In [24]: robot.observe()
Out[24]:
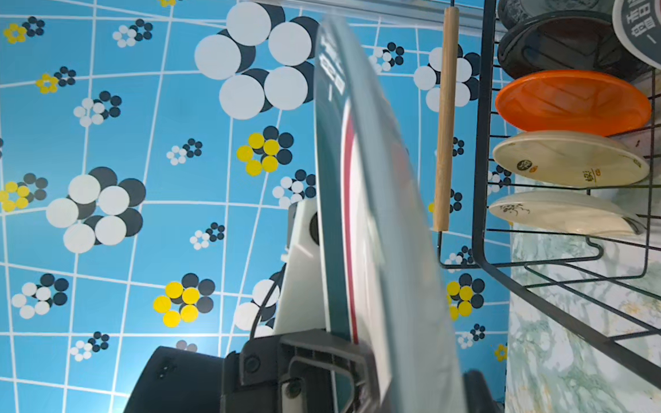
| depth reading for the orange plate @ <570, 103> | 13.2 inches. |
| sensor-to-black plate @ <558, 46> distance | 13.1 inches. |
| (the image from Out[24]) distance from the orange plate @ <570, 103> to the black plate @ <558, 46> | 2.2 inches. |
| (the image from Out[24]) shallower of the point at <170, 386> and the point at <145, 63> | The point at <170, 386>. |
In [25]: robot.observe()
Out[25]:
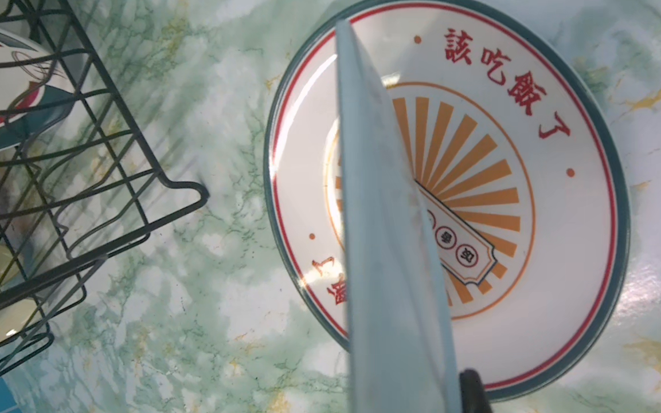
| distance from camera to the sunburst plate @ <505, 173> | 5.9 inches. |
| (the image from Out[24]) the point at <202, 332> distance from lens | 31.1 inches. |
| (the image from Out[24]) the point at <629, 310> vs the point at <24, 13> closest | The point at <629, 310>. |
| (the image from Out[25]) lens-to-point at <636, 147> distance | 4.7 inches. |
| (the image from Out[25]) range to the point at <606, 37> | 4.6 inches. |
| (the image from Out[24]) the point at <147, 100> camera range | 30.5 inches. |
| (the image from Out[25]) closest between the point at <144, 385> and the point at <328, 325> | The point at <328, 325>. |
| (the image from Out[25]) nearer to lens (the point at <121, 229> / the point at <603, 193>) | The point at <603, 193>. |
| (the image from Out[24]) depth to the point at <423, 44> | 29.0 inches. |
